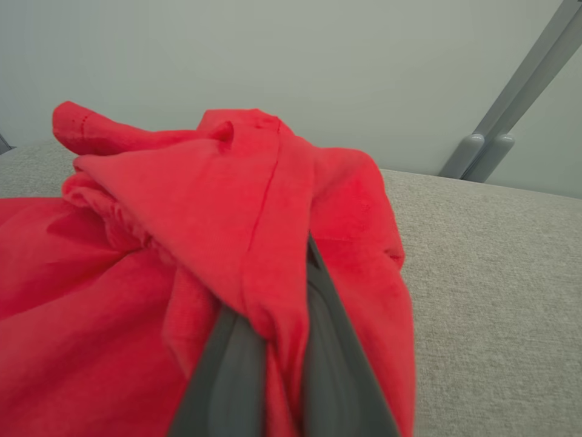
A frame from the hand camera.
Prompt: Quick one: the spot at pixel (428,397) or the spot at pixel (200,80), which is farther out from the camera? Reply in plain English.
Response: I'd go with the spot at pixel (200,80).

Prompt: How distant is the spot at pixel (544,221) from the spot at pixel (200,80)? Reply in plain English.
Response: Approximately 409 mm.

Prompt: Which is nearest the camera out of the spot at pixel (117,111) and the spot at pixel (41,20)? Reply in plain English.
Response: the spot at pixel (41,20)

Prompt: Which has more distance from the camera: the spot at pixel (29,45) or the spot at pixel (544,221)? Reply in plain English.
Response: My answer is the spot at pixel (29,45).

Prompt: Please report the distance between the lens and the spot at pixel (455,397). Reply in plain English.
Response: Roughly 132 mm.

